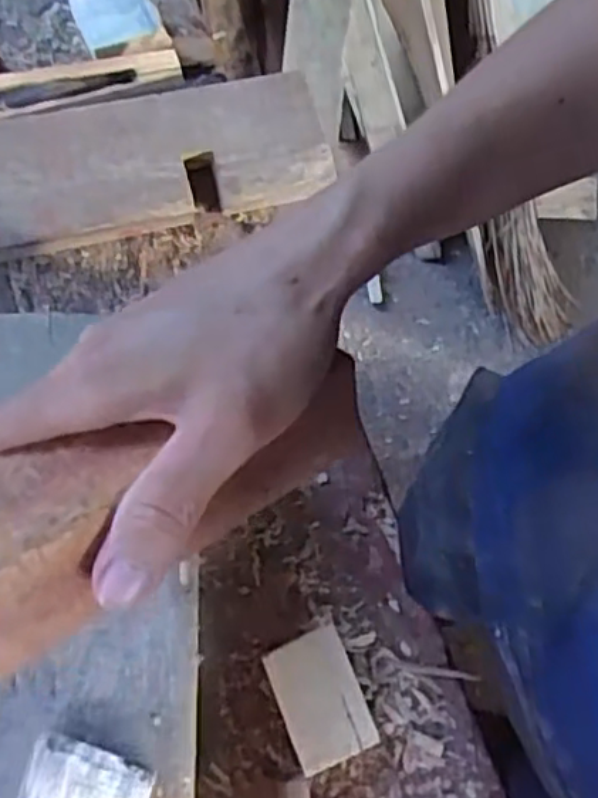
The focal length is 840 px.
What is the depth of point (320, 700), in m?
0.535
